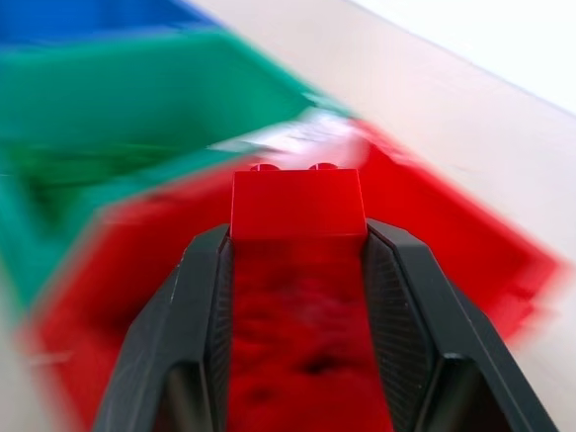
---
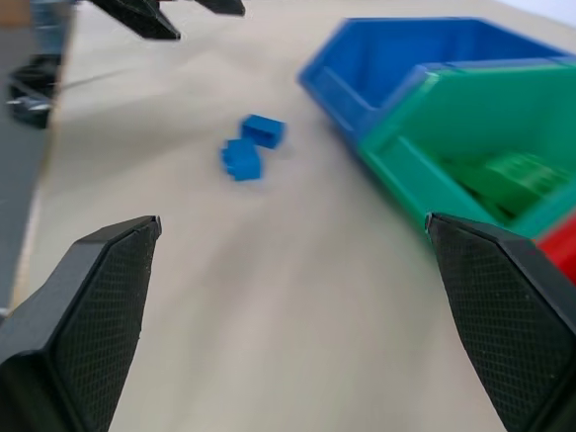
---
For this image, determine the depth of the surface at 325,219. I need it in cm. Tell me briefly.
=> Looks like 24.4 centimeters.
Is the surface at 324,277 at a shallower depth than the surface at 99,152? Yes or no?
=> Yes
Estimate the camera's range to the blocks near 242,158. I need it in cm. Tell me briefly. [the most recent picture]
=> Depth: 26.3 centimeters.
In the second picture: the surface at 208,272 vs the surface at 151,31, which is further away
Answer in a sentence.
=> I'd go with the surface at 151,31.
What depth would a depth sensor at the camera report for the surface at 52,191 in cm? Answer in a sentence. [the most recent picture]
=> The depth is 23.9 centimeters.
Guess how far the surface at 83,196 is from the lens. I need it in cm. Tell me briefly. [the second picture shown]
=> Somewhere near 24.1 centimeters.
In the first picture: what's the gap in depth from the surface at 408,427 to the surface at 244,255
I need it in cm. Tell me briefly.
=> Around 2.6 centimeters deeper.
